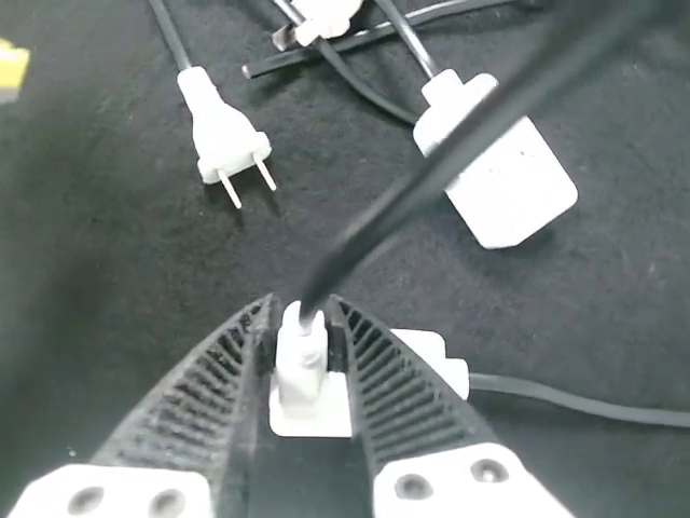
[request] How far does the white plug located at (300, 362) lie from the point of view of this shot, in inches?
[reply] Maybe 4.6 in.
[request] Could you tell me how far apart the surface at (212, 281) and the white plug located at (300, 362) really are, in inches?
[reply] It comes to 2.1 in.
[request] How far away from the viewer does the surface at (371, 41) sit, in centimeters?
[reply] About 17.8 cm.
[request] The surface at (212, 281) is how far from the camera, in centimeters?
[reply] Roughly 15.7 cm from the viewpoint.
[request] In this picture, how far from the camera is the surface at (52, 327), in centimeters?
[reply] The depth is 15.1 cm.
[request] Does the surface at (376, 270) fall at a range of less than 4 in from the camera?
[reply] no
